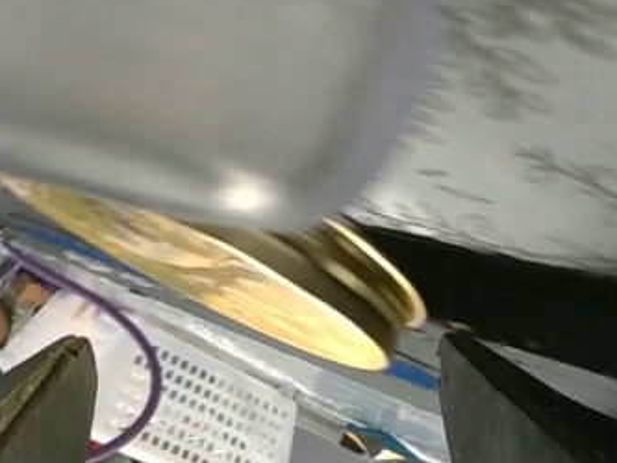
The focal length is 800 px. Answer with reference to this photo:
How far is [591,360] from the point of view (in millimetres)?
128

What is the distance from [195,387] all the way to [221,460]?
0.223 feet

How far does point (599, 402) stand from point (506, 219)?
2.82 inches

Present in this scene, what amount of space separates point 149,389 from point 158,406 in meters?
0.02

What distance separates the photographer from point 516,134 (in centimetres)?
6.8

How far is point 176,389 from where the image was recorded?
27.52 inches

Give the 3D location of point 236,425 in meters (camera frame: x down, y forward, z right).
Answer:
(0.178, 0.728, -0.067)

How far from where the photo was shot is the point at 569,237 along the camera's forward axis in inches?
3.31

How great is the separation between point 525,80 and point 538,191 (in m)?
0.02

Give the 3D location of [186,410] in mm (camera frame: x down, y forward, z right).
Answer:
(158, 699, -109)

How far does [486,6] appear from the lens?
53mm

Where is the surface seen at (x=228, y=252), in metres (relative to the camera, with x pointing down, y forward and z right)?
(0.003, 0.115, -0.012)

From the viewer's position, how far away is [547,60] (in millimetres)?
55

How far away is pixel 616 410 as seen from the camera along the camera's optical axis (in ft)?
0.47

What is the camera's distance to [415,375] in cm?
22.1

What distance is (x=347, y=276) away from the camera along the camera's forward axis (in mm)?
119
